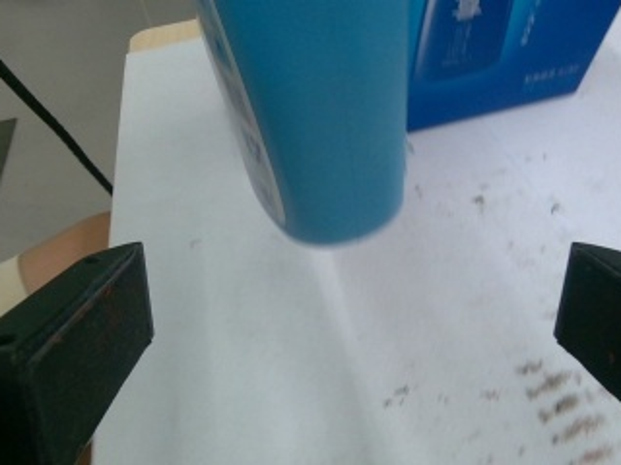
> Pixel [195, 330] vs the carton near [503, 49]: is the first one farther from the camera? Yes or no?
no
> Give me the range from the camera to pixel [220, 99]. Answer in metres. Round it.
0.39
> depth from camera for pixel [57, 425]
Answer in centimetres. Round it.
6
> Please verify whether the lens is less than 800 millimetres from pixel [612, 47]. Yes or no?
yes
